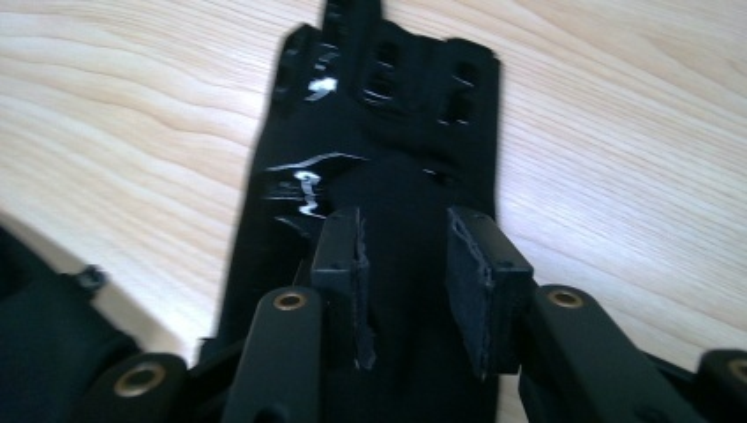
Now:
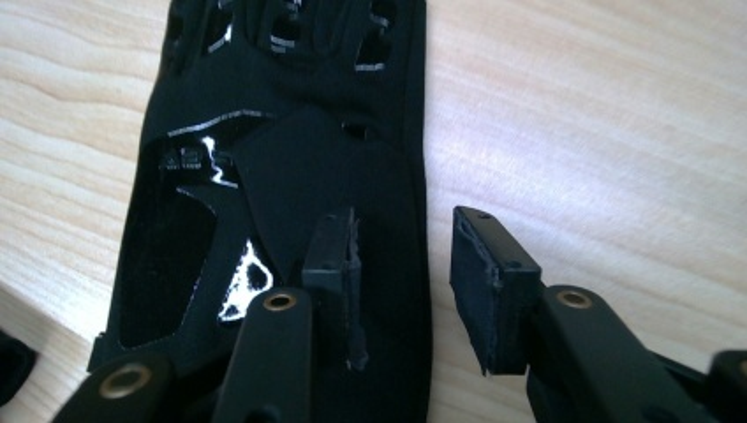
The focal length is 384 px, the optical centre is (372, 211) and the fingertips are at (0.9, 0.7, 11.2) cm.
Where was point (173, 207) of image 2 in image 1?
[275, 233]
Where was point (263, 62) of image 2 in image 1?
[358, 112]
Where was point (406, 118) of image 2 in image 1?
[482, 170]
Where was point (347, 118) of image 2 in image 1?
[433, 167]
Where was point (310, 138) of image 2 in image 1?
[398, 182]
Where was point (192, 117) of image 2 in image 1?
[295, 155]
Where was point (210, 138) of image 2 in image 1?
[309, 174]
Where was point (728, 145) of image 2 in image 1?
out of view
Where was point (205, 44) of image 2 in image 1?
[309, 93]
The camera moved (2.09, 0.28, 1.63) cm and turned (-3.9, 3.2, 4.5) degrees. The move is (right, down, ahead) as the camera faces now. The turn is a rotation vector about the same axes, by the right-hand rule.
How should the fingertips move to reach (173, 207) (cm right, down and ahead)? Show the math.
Same point in image 1: (275, 233)
Lens distortion: small
With the camera's turn undone = (275, 233) rotated by (3.9, -3.2, -4.5) degrees = (253, 215)
Parallax in x = 253 - 173 = 80 px
Pixels from centre = 253 - 372 = -119 px
Depth = (focal length * move right - pixels from centre * move ahead) / parallax = (384 * 2.09 - (-119) * 1.63) / 80 = (802.56 - (-193.97)) / 80 = 996.53 / 80 = 12.5 cm
Right of the camera = (x - centre x) * depth / focal length = (173 - 372) * 12.5 / 384 = -6.5 cm
Down from the camera = (y - centre y) * depth / focal length = (207 - 211) * 12.5 / 384 = -0.1 cm
From the fingertips = (right, down, depth) - fingertips = (-6.5, -0.1, 12.5) - (0.9, 0.7, 11.2) = (-7.4, -0.8, 1.3) cm
Between the fingers? no
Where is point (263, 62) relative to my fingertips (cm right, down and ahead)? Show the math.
Same point in image 1: (358, 112)
Lens distortion: small
With the camera's turn undone = (358, 112) rotated by (3.9, -3.2, -4.5) degrees = (327, 85)
Parallax in x = 327 - 263 = 64 px
Pixels from centre = 327 - 372 = -45 px
Depth = (focal length * move right - pixels from centre * move ahead) / parallax = (384 * 2.09 - (-45) * 1.63) / 64 = (802.56 - (-73.35)) / 64 = 875.91 / 64 = 13.7 cm
Right of the camera = (x - centre x) * depth / focal length = (263 - 372) * 13.7 / 384 = -3.9 cm
Down from the camera = (y - centre y) * depth / focal length = (62 - 211) * 13.7 / 384 = -5.3 cm
From the fingertips = (right, down, depth) - fingertips = (-3.9, -5.3, 13.7) - (0.9, 0.7, 11.2) = (-4.8, -6.0, 2.5) cm
Between the fingers? no
